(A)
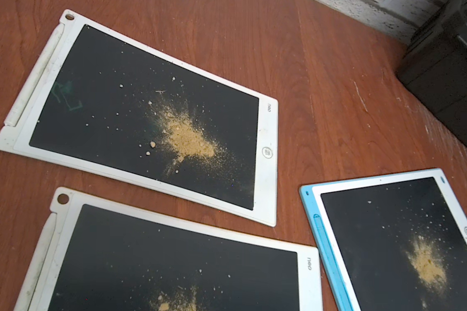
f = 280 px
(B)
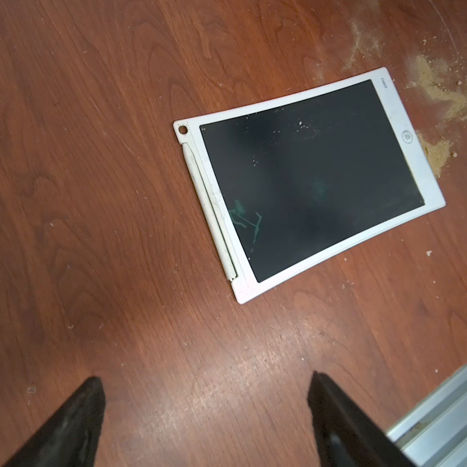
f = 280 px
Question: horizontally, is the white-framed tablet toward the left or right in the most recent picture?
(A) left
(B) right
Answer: (B) right

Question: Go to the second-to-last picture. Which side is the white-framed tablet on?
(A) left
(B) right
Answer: (A) left

